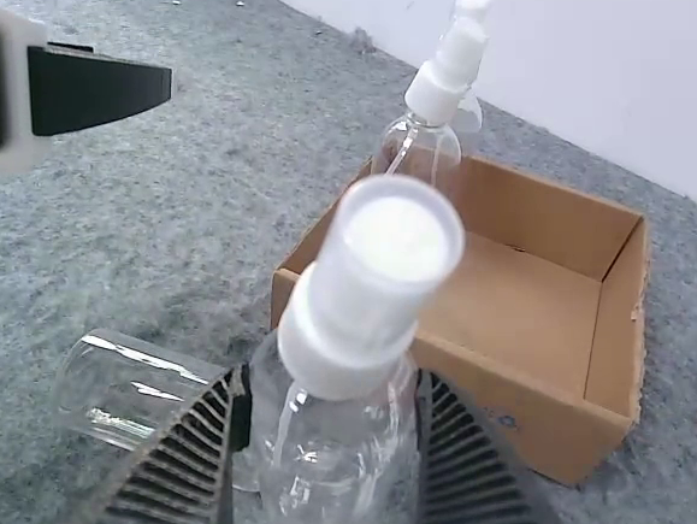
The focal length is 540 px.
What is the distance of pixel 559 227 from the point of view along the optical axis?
0.333 meters

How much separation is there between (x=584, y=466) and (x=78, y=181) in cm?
33.1

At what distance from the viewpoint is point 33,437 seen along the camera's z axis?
226 mm

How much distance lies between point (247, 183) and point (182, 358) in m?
0.151

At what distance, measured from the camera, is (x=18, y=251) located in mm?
303

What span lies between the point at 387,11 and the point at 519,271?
344 millimetres

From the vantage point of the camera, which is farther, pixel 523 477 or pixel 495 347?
pixel 495 347

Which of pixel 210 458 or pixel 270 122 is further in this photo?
pixel 270 122

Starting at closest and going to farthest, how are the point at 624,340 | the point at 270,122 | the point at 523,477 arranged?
the point at 523,477 < the point at 624,340 < the point at 270,122

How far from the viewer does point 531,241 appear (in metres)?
0.347

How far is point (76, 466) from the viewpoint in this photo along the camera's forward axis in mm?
219

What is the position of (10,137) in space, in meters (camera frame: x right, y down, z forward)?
(-0.096, -0.035, 0.156)

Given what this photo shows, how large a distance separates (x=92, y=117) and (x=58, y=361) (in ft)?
0.438

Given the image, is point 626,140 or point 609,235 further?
point 626,140

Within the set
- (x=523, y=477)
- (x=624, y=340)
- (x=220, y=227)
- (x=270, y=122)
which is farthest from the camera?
(x=270, y=122)

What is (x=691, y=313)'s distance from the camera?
0.334 metres

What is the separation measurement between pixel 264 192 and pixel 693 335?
0.925 feet

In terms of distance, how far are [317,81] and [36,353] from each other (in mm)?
346

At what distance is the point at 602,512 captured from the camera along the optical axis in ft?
0.763

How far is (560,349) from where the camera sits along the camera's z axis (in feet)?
0.973

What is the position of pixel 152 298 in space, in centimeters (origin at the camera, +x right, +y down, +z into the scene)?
(-10.4, 1.9, 28.9)

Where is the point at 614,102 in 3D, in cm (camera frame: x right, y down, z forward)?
(21.7, -12.9, 44.5)

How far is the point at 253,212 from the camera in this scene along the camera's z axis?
1.159 feet
